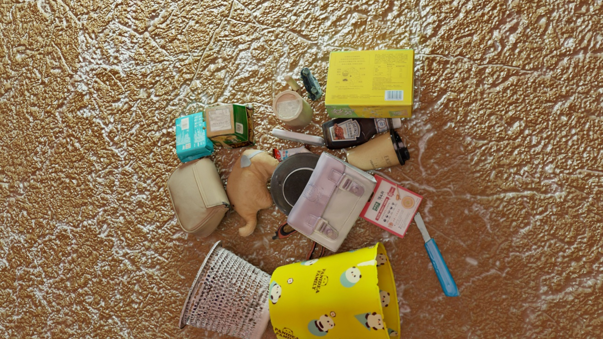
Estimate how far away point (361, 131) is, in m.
1.071
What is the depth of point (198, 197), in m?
1.094
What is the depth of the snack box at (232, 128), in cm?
114.5
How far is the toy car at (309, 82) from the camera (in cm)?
113.6
